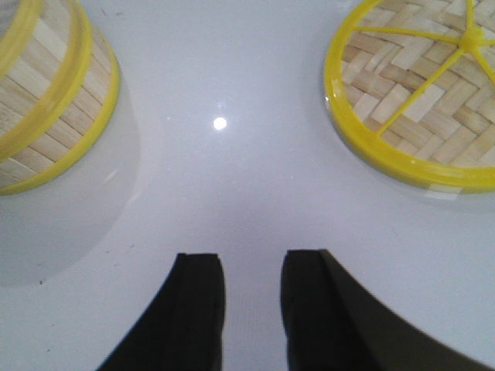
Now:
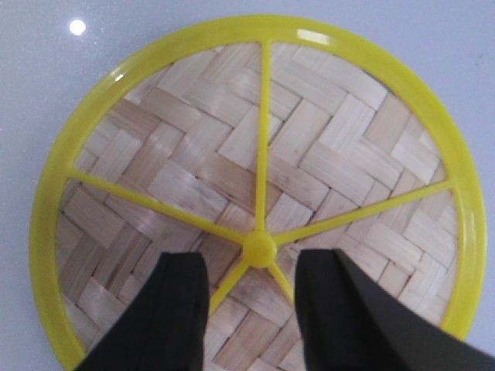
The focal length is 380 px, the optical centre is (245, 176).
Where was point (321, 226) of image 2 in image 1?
out of view
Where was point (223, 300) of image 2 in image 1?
[444, 71]
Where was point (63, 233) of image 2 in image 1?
[349, 51]
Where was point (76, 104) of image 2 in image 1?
[351, 11]
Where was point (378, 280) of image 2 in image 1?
out of view
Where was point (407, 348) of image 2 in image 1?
on the gripper
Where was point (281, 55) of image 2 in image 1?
out of view
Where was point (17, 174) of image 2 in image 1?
[315, 40]
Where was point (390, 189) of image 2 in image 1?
out of view
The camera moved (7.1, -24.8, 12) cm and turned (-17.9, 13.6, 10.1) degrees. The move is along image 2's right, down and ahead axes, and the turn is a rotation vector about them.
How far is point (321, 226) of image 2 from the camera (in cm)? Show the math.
In image 1: out of view, so can't triangulate
Estimated depth ≈ 16.6 cm
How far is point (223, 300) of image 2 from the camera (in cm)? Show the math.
In image 1: (444, 71)
Lens distortion: small
Without the rotation = (444, 71) rotated by (17.9, -13.6, -10.1) degrees = (328, -86)
Shift in y = -86 - 300 = -386 px
Pixels from centre = -86 - 176 = -262 px
Depth = (focal length × move down - pixels from centre × move ahead) / shift = (380 × (-24.8) - (-262) × 12) / (-386) = (-9424 - (-3144)) / (-386) = -6280 / (-386) = 16.3 cm
